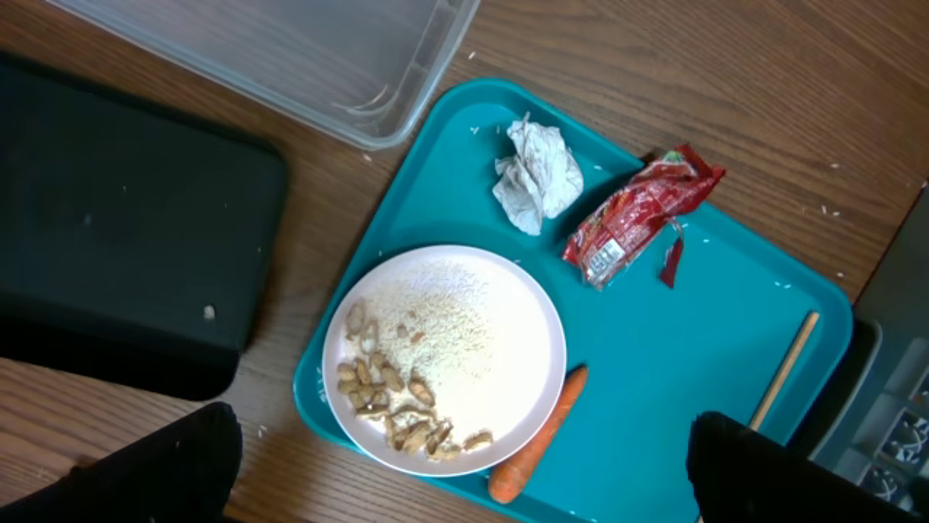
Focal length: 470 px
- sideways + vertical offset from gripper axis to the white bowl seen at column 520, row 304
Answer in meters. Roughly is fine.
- To center the white bowl seen at column 520, row 304 on the tool axis, the gripper moves 0.04m to the right and 0.12m down.
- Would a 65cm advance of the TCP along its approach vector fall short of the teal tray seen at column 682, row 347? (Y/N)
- N.
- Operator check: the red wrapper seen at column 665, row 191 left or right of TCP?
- The lateral correction needed for the red wrapper seen at column 665, row 191 is to the right.
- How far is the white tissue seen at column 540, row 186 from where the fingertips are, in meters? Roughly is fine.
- The distance separating the white tissue seen at column 540, row 186 from the fingertips is 0.25m.
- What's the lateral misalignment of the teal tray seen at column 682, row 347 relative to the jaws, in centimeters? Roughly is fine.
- Relative to the jaws, the side-to-side position of the teal tray seen at column 682, row 347 is 19cm to the right.
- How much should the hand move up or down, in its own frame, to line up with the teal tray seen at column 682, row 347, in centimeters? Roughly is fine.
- The up/down move of the end effector in its own frame that lines it up with the teal tray seen at column 682, row 347 is 17cm down.
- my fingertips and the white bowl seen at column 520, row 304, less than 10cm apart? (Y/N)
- N.
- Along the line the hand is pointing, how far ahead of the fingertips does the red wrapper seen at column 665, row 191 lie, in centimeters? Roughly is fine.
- The remaining forward travel before the fingers are even with the red wrapper seen at column 665, row 191 is 27cm.
